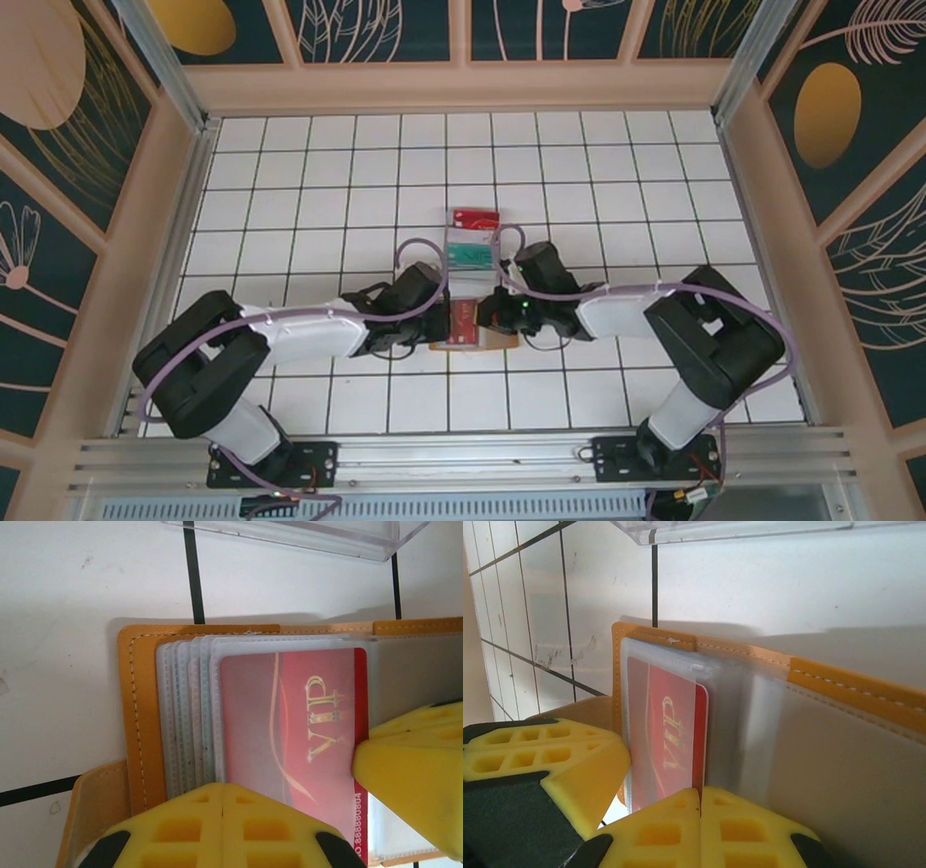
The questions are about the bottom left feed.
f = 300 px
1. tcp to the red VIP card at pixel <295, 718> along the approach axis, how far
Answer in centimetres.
1.8 centimetres along the approach axis.
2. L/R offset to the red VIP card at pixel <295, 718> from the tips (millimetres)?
25 millimetres right.
